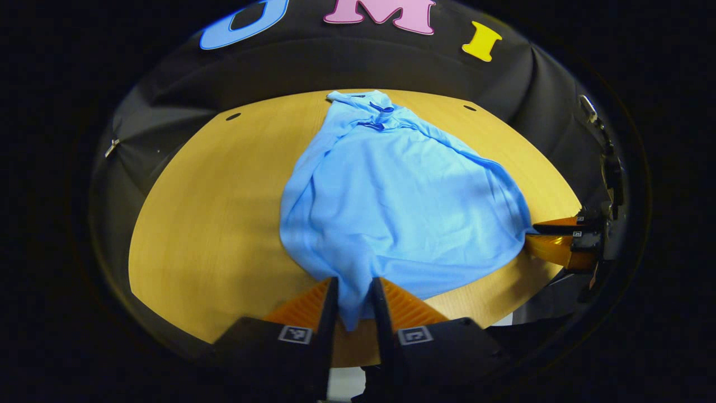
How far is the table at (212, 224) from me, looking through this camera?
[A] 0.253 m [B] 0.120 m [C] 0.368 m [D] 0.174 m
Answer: D
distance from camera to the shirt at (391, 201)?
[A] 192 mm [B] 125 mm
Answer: A
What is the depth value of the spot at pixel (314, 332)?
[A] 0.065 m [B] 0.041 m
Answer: A
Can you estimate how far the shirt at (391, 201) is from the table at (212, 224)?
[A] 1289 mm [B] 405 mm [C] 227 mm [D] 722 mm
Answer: C
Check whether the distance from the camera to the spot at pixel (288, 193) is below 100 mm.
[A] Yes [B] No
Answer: B
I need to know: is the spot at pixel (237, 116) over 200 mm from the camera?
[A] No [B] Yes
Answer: B
